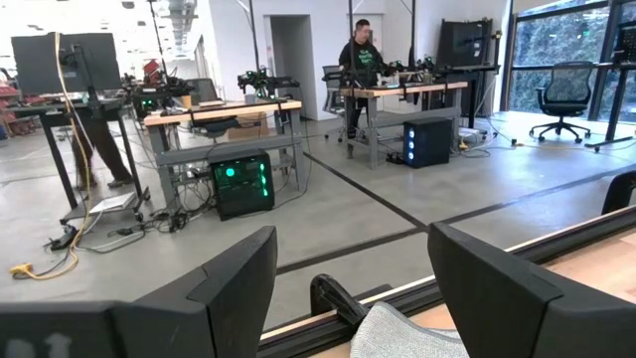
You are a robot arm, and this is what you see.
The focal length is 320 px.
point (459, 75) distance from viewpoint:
139.9 inches.
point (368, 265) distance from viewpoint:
72.1 inches.
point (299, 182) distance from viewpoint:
118.9 inches.
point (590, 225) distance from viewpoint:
18.3 inches.
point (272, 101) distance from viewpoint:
108.4 inches.
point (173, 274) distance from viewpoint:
75.0 inches.
